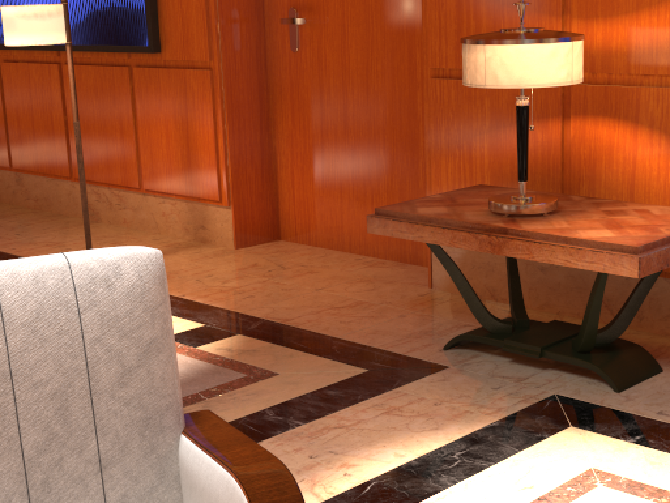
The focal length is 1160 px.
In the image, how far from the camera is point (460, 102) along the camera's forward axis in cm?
534

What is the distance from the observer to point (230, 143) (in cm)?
669

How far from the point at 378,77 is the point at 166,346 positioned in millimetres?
3978

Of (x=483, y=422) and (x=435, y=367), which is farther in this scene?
(x=435, y=367)

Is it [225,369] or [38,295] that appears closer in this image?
[38,295]

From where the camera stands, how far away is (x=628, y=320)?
4.40m

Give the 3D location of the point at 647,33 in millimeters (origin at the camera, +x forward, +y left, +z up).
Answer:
(4576, -1241, 867)

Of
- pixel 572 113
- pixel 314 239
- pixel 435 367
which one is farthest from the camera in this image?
pixel 314 239

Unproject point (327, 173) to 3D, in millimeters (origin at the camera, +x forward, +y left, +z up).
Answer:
(6618, 43, 445)

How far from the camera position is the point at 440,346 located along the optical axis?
4815 millimetres

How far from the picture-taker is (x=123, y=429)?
2362 mm

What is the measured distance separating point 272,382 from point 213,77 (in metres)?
2.66

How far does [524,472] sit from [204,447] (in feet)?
4.93

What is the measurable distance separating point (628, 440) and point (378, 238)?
286 cm

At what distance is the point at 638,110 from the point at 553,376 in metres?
1.16

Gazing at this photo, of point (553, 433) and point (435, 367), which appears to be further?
point (435, 367)

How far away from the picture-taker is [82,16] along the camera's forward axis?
24.0 ft

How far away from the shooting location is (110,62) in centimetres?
734

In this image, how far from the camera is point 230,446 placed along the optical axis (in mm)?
2317

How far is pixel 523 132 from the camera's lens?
4365 mm

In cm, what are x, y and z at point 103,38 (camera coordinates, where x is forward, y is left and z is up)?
(721, 141, 130)

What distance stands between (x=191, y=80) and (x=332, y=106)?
87 centimetres

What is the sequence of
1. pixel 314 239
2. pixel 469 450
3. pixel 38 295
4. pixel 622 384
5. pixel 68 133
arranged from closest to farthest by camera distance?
1. pixel 38 295
2. pixel 469 450
3. pixel 622 384
4. pixel 314 239
5. pixel 68 133
